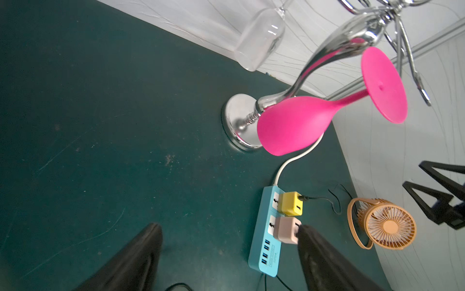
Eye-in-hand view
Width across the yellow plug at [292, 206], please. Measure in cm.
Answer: Roughly 5.1 centimeters
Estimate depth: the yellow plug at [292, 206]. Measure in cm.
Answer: Roughly 33.6 centimeters
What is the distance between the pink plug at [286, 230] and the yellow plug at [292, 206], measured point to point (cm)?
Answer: Roughly 4.6 centimeters
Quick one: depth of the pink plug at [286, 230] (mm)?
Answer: Roughly 316 millimeters
